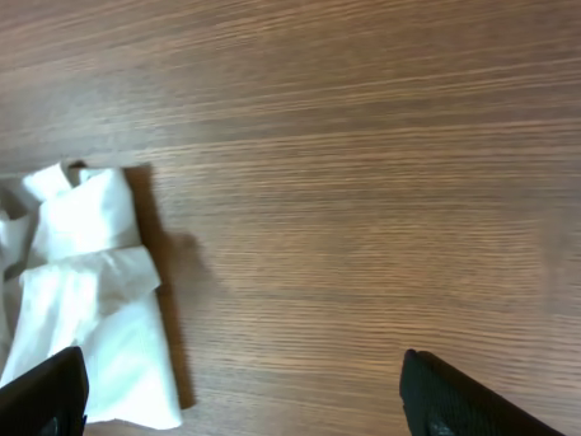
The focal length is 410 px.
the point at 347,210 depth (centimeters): 24
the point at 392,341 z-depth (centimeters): 25
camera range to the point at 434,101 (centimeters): 22
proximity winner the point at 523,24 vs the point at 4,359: point at 523,24
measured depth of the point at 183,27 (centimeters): 24
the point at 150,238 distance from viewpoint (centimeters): 27
